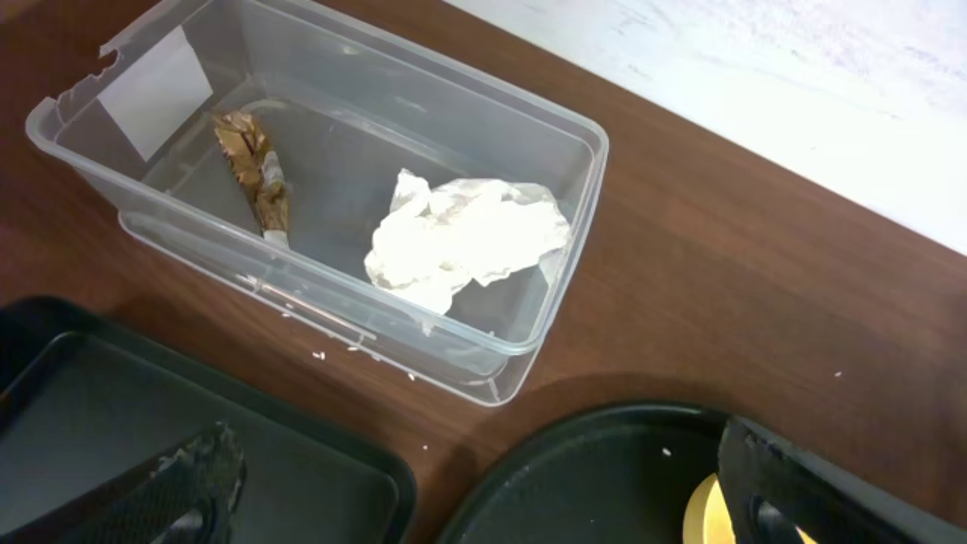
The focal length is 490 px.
Question: Tell me which way, left or right, the TCP should go for the brownish-gold wrapper at x=247, y=150.
Answer: The answer is left.

Question: State whether the shallow black tray at x=109, y=398 appears left or right of the gripper.
Answer: Left, no doubt.

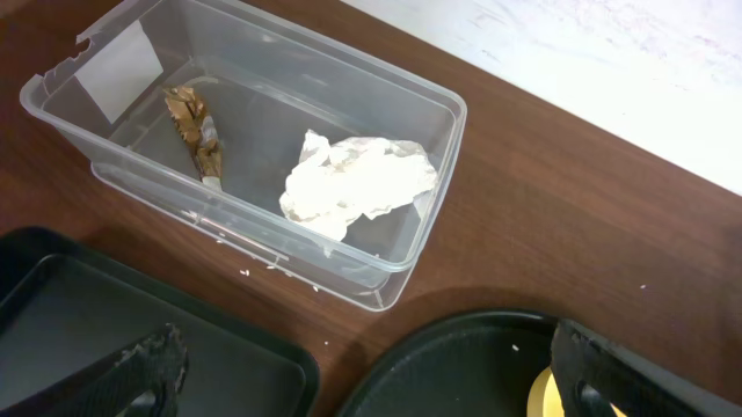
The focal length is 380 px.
Question: Tell me which way, left or right, the TCP should go for the shallow black tray at x=81, y=305.
Answer: The answer is left.

Question: State whether the brownish wrapper at x=189, y=111 appears left or right of the gripper.
Answer: Left, no doubt.

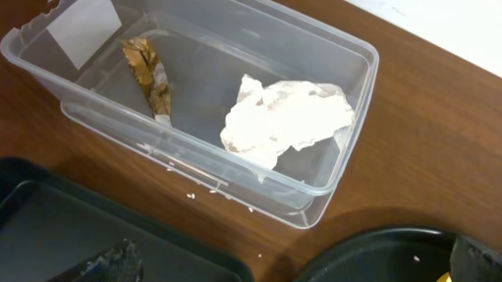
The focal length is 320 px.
Question: Tell me which way, left or right, the TCP should go for the brownish-gold wrapper at x=143, y=61.
Answer: The answer is left.

Question: State whether the shallow black tray at x=52, y=223 appears left or right of the gripper.
Answer: Left, no doubt.

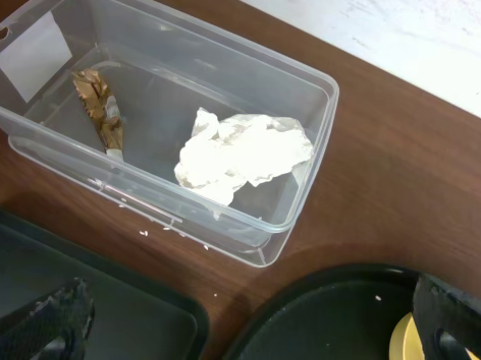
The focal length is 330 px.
Question: Tell me which way, left or right, the TCP should go for the brownish wrapper at x=95, y=95.
Answer: The answer is left.

Question: State whether the shallow black tray at x=0, y=262 appears left or right of the gripper.
Answer: Left, no doubt.

